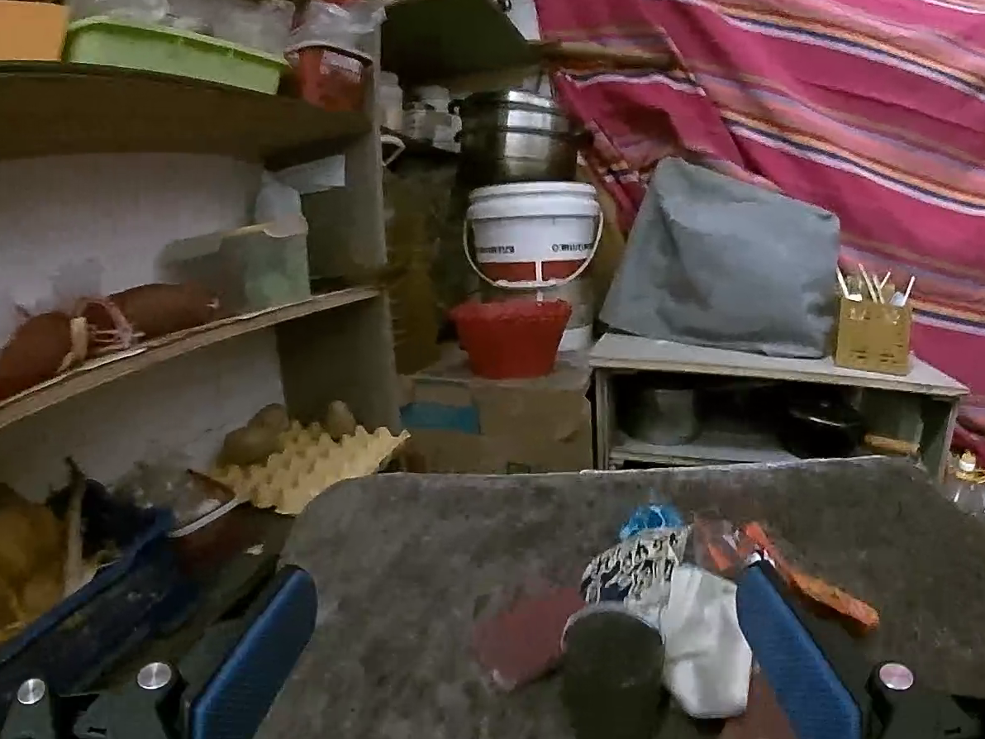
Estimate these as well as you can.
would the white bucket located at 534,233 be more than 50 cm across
no

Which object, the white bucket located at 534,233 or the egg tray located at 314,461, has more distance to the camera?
the white bucket

